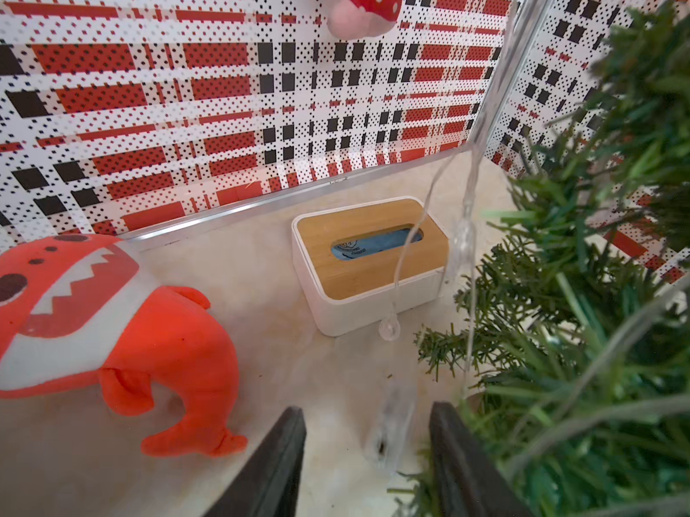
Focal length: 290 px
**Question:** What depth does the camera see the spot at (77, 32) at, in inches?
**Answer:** I'd say 10.6 in.

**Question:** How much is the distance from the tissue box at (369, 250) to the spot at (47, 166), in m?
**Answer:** 0.343 m

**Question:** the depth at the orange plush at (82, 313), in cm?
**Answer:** Maybe 21.4 cm.

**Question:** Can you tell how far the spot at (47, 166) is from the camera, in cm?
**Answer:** The spot at (47, 166) sits about 32.3 cm away.

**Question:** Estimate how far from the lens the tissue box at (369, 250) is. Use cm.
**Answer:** I'd estimate 32.3 cm.

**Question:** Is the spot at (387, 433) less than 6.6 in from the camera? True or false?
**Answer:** false

